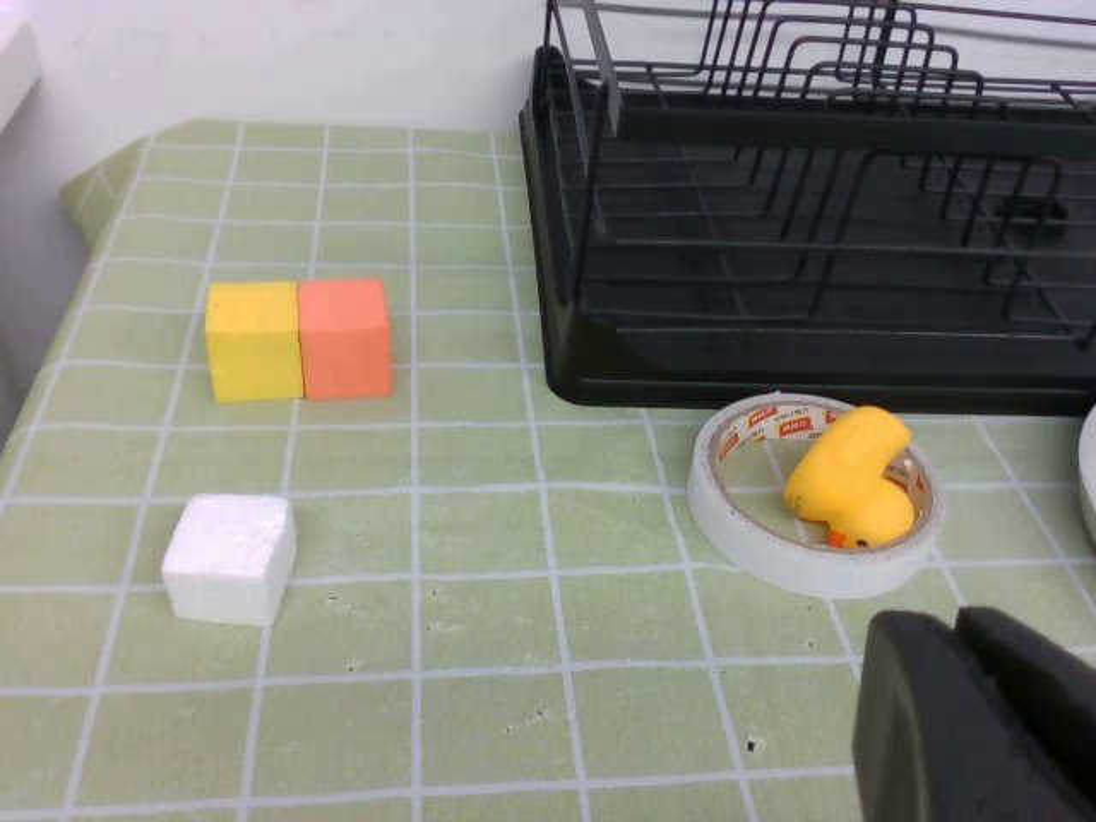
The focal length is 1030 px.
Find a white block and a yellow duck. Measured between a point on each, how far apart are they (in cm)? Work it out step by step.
White block: pixel (232, 555), depth ≈ 34.2 cm
Yellow duck: pixel (851, 478), depth ≈ 38.8 cm
Gap across the image ≈ 21.9 cm
Depth gap = 38.8 - 34.2 = 4.6 cm
Straight-line distance = sqrt(gap across the image^2 + depth gap^2) = sqrt(21.9^2 + 4.6^2) = 22.4 cm
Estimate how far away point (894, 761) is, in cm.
10.0
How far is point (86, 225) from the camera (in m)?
0.708
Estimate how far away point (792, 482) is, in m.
0.413
